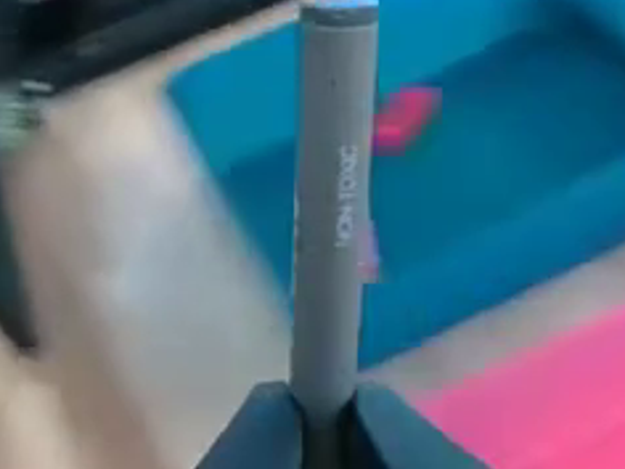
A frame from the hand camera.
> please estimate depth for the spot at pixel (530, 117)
493 mm
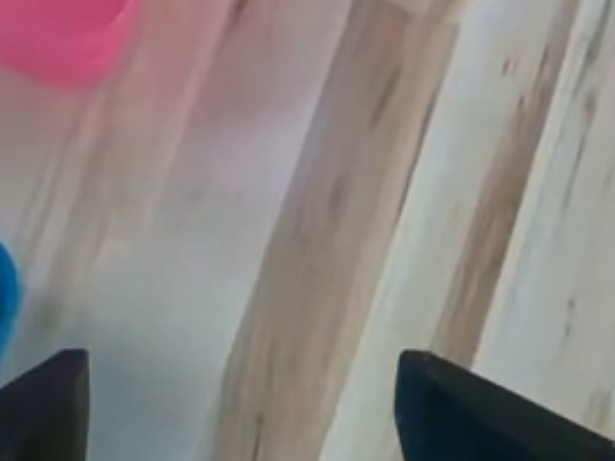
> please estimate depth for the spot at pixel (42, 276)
256 mm
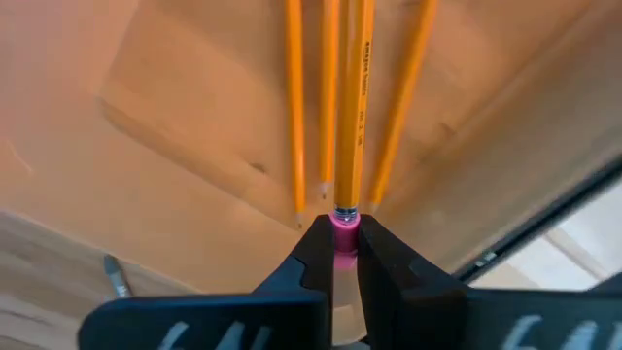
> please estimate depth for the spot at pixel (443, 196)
183 mm
